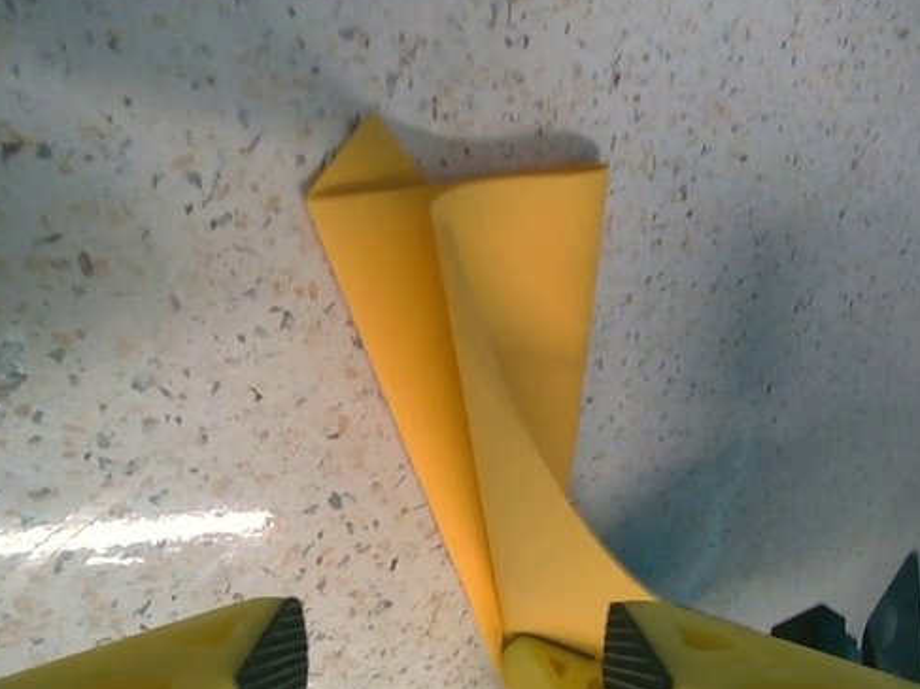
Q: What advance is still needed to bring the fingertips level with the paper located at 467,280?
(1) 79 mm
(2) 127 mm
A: (1)
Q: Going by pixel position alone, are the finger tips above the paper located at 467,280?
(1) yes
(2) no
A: (2)
